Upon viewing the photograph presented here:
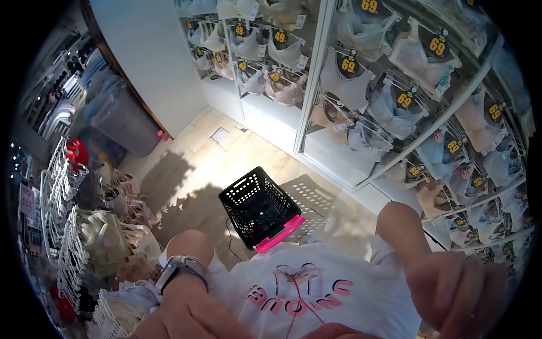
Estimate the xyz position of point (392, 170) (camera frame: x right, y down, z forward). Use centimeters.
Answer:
(76.5, -3.0, 94.0)

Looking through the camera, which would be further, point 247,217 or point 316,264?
point 247,217

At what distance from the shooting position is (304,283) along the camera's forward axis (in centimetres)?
28.5

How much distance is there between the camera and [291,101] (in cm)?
110.1

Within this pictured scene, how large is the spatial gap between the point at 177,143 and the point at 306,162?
1429mm

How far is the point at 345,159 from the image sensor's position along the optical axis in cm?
125.0

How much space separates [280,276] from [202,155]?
1636 mm

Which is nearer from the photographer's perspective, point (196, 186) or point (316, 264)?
point (316, 264)

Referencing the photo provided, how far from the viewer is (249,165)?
1.668 m

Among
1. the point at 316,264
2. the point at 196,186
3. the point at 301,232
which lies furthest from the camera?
the point at 196,186

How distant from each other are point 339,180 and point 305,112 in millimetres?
739

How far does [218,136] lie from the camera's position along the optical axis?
1765 millimetres

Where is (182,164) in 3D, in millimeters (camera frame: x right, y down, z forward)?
(-983, -116, 1664)

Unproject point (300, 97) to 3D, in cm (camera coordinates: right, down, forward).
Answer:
(18.7, -55.1, 113.5)

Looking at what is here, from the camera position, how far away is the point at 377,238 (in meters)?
0.282

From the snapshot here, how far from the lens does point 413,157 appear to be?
88.1 cm

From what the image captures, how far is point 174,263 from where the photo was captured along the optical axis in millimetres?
138

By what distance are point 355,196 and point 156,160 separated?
2110 millimetres

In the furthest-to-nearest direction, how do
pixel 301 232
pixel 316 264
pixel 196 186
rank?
1. pixel 196 186
2. pixel 301 232
3. pixel 316 264

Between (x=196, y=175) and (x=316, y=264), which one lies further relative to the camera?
(x=196, y=175)

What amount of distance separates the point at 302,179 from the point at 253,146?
0.597 metres

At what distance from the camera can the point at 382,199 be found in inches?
46.23

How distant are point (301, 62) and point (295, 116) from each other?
43.4 centimetres
